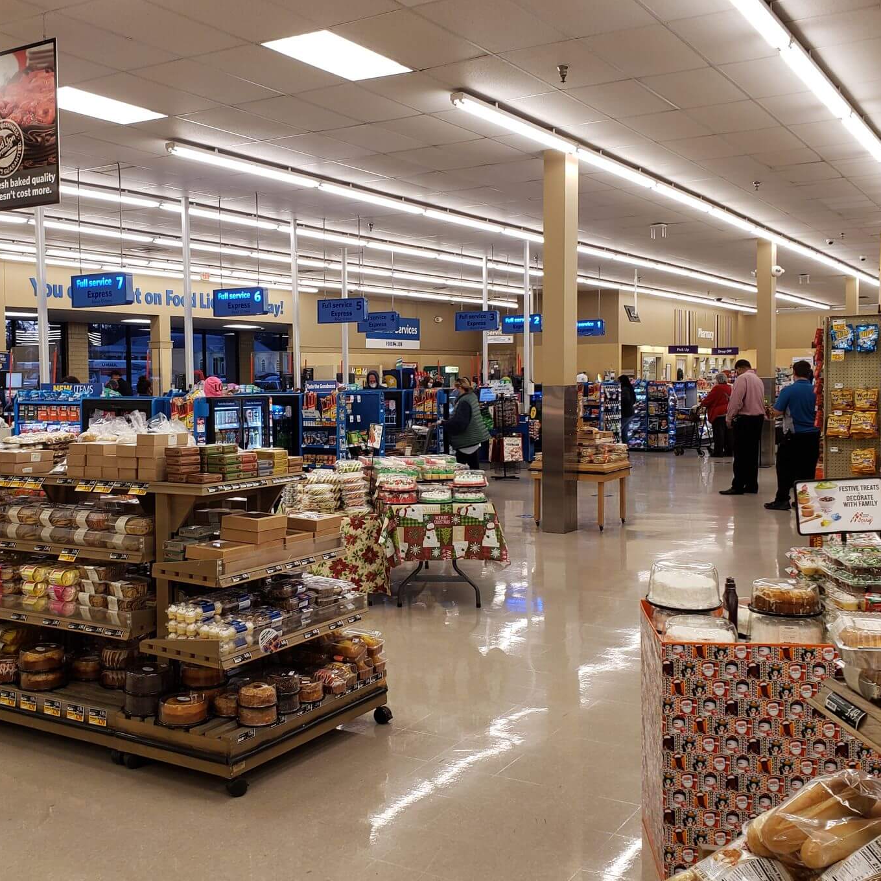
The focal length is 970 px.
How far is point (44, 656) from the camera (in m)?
4.715
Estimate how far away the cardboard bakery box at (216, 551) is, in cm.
423.8
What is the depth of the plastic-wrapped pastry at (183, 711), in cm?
414.8
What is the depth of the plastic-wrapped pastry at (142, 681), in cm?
426.6
